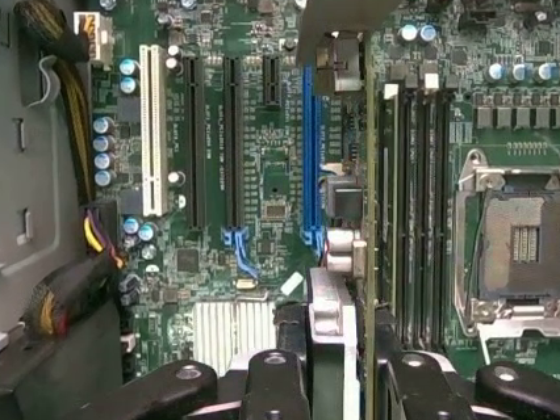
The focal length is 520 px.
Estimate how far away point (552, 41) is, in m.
0.274
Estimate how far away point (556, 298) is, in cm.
28.2
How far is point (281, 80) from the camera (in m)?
0.272
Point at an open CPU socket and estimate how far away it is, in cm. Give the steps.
Location: (523, 244)
Endpoints: (523, 167), (523, 332)
Size in the image = 332 - 167 = 165 px
Physical size ≈ 8.8 cm
Depth = focal length · physical size / size in the image = 520 · 8.8 / 165 = 27.7 cm
